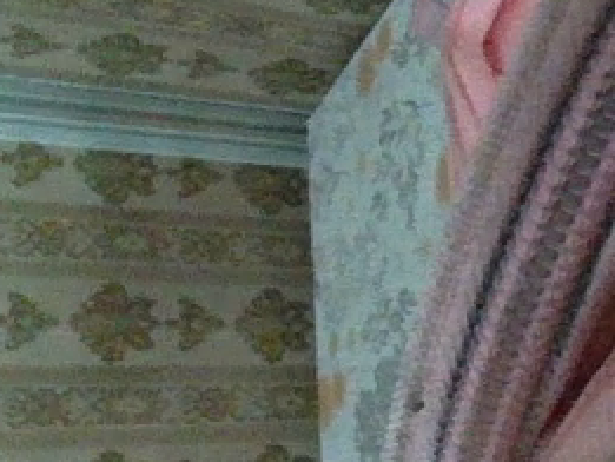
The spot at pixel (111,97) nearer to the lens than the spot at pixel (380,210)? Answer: No
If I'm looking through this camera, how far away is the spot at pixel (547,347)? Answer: 0.075m
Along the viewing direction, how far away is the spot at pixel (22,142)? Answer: 0.845m
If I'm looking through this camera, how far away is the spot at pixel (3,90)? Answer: 0.826m
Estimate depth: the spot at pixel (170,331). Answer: 0.830m
